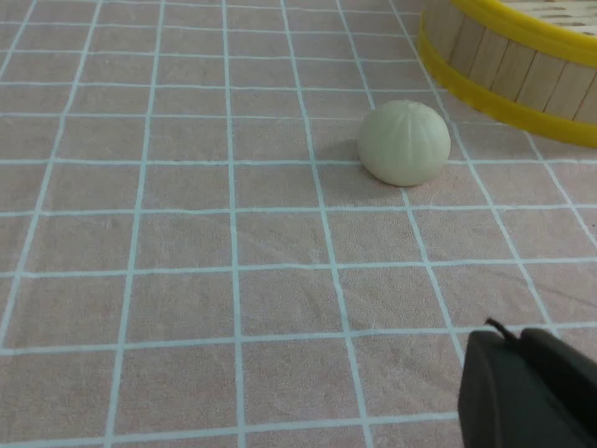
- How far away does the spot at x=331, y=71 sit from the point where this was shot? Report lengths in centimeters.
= 40.0
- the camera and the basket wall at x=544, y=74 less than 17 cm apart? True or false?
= False
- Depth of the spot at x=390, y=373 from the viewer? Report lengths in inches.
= 9.2
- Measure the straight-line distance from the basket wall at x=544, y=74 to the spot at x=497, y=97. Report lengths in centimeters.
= 3.2
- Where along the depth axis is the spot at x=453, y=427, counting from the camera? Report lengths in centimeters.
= 21.9
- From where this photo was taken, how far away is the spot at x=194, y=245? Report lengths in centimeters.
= 27.2
